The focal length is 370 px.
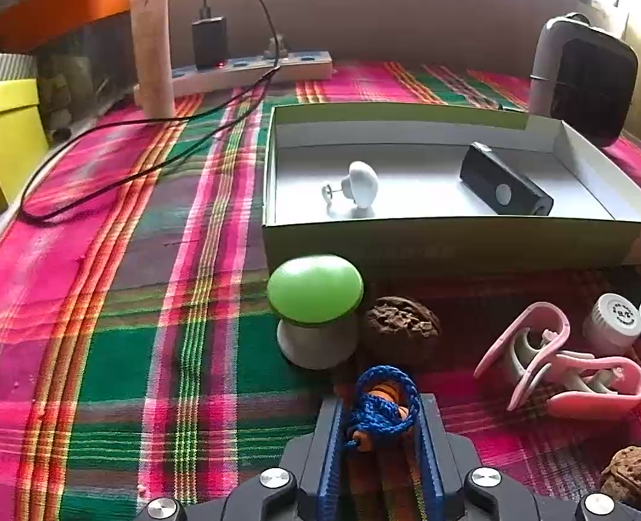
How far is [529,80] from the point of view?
0.536m

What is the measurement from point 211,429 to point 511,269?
0.154 meters

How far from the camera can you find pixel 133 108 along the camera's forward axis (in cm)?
41.7

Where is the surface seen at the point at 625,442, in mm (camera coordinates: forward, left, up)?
(99, -121, -70)

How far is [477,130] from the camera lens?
26.7 cm

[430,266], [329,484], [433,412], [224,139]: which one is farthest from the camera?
[224,139]

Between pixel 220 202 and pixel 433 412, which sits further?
pixel 220 202

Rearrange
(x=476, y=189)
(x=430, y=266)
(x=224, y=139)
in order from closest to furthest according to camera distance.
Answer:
(x=430, y=266) → (x=476, y=189) → (x=224, y=139)

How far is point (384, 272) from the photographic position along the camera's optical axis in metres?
0.164

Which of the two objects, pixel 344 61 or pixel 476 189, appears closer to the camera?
pixel 476 189

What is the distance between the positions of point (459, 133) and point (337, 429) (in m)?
0.249

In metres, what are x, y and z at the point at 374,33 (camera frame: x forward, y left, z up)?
(0.551, -0.074, 0.392)

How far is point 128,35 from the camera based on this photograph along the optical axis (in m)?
0.493

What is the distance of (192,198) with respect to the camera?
231mm

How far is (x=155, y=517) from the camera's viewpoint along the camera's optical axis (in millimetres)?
60

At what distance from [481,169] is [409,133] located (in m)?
0.076

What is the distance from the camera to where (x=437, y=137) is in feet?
0.886

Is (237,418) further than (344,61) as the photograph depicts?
No

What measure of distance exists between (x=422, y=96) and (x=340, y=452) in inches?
15.43

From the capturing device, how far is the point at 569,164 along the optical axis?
256 millimetres

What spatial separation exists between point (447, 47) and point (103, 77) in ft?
1.857

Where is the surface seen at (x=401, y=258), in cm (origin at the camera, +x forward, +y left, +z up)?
(15.8, -3.5, 0.1)

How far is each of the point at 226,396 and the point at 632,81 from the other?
1.443 feet
